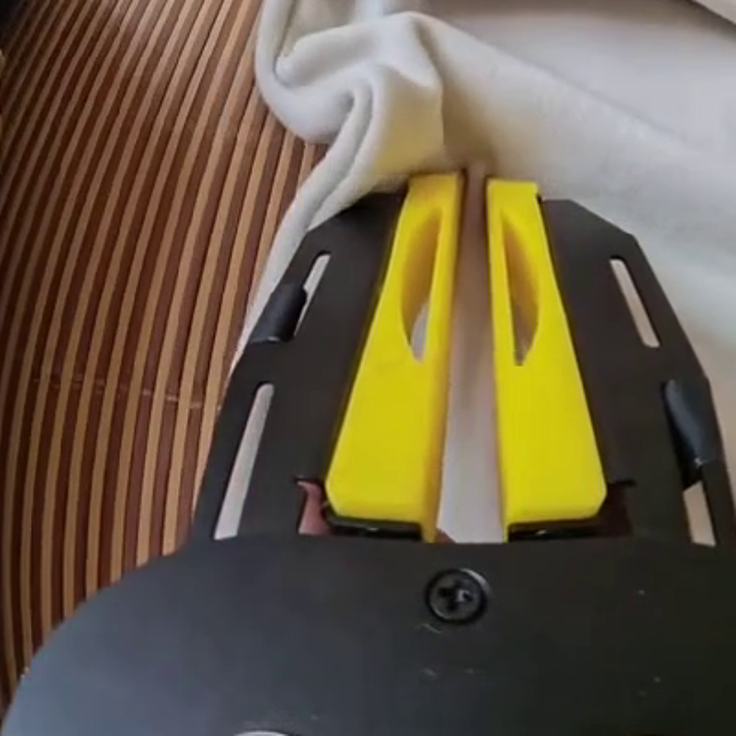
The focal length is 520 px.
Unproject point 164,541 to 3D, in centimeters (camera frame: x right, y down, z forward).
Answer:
(-6.3, 5.6, 15.8)

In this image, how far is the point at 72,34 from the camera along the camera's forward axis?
16.6 cm

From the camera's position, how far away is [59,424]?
159mm

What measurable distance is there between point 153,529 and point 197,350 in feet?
0.187

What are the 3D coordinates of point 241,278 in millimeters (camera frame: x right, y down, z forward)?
(-40, -26, 163)

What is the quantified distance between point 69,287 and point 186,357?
4.8 cm

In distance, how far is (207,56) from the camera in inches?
6.56

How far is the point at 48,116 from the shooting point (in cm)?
16.4

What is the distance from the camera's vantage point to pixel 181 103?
0.543 feet

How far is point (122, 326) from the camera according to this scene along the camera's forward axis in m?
0.162

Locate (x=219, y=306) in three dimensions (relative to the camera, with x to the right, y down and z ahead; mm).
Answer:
(-46, -17, 163)

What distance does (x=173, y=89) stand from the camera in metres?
0.166

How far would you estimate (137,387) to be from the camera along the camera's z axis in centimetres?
16.1

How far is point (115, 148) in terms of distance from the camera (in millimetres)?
165
